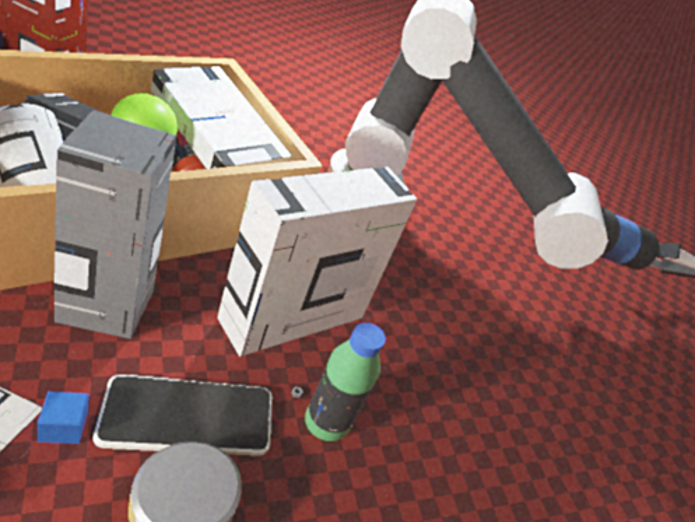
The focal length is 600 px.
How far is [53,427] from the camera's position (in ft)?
1.758

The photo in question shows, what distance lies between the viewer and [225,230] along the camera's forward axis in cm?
75.8

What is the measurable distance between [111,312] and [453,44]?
20.09 inches

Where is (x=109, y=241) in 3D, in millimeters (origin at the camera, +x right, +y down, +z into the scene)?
(-208, -18, 562)

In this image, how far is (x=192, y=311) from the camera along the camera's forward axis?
0.695 meters

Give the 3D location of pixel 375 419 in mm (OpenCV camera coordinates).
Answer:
(32, 171, 656)

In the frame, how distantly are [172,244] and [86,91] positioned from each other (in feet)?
0.831

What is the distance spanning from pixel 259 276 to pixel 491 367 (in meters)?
0.341

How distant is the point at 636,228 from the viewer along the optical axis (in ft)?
2.728

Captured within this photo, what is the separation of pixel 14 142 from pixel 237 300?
0.263m

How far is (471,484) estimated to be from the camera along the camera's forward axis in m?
0.629

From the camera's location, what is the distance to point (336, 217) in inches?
22.90

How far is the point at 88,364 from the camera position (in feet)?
2.016

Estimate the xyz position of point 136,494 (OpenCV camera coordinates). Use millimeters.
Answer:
(-163, 183, 504)

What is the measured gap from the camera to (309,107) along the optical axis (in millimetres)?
1115

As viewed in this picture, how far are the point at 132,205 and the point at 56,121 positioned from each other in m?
0.241

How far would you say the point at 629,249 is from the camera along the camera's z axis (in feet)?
2.699
